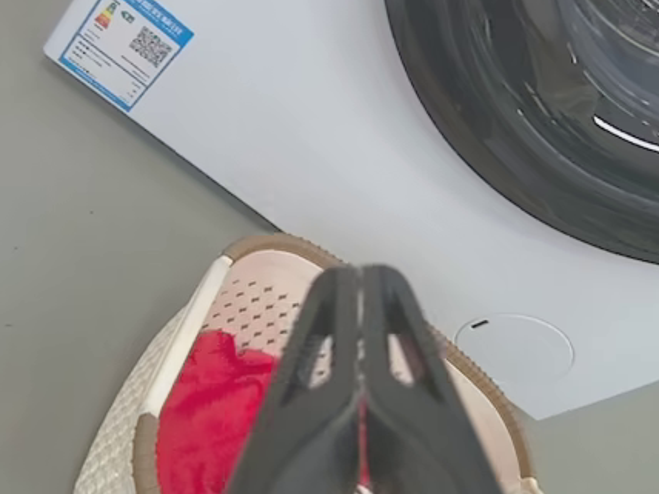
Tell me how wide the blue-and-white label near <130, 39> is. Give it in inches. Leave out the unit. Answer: 2.7
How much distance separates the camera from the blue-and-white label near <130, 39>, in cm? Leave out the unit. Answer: 57.2
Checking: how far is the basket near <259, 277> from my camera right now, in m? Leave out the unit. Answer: 0.520
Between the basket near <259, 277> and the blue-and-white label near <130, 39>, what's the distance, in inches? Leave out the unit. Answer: 8.4
